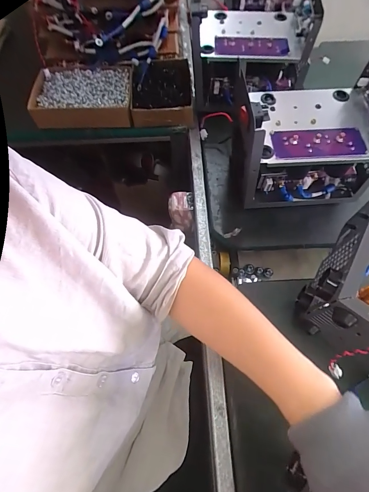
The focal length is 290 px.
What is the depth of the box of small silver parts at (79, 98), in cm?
65.2
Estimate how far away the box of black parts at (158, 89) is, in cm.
65.4
